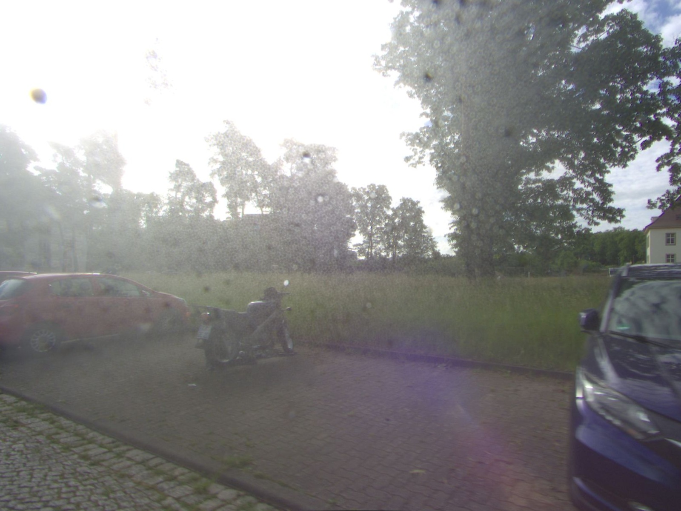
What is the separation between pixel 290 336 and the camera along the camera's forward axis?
25.2 feet

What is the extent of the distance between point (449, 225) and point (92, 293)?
25202 millimetres

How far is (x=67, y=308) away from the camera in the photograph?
8.10 meters

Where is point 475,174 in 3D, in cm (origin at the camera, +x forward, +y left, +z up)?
(2140, -696, 400)

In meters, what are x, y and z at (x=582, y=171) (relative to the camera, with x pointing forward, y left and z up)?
(25.54, -15.02, 5.01)

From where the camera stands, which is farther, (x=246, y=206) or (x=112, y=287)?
(x=246, y=206)

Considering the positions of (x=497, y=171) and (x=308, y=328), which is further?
(x=497, y=171)

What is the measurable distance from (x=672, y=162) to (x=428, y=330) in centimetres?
4723

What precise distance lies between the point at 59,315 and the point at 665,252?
93.4 m

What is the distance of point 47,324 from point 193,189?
74.6 metres

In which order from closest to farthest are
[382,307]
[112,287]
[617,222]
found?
[382,307]
[112,287]
[617,222]

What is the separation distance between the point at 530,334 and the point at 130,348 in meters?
7.47

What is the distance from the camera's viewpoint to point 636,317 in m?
4.38

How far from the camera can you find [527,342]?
6.70 metres

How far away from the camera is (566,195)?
26321 mm

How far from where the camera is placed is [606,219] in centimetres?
2569

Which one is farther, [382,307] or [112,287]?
[112,287]

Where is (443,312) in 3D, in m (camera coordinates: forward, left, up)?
(8.46, -2.12, -1.12)

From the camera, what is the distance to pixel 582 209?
26216 millimetres

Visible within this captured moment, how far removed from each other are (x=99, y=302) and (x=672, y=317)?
9.38m

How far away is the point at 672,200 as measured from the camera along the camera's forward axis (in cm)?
3988

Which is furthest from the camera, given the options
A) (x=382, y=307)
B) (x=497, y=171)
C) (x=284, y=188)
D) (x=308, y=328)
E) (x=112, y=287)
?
(x=284, y=188)

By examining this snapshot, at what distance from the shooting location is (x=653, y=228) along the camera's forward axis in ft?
248
